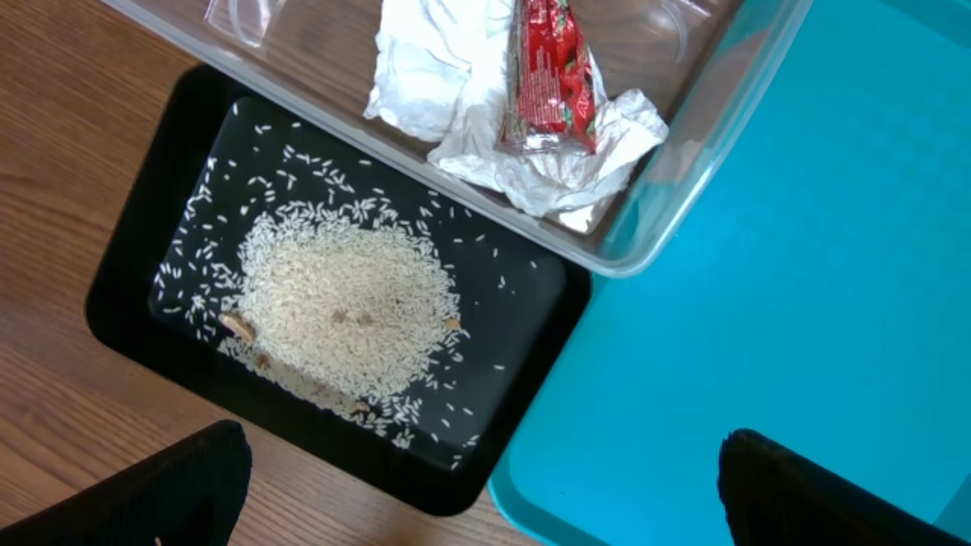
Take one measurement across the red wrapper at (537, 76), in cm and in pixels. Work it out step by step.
Real size ≈ 4.8 cm
Opposite edges: (507, 76), (592, 76)
Size in pixels = 592 - 507 = 85 px
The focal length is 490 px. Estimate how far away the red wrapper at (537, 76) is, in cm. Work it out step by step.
Depth = focal length × real size / size in pixels = 490 × 4.8 / 85 = 27.7 cm
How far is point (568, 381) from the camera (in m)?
0.330
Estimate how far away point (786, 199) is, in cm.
31.0
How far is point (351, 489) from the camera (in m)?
0.348
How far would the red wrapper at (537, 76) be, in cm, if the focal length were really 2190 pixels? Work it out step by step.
Depth = focal length × real size / size in pixels = 2190 × 4.8 / 85 = 123.7 cm
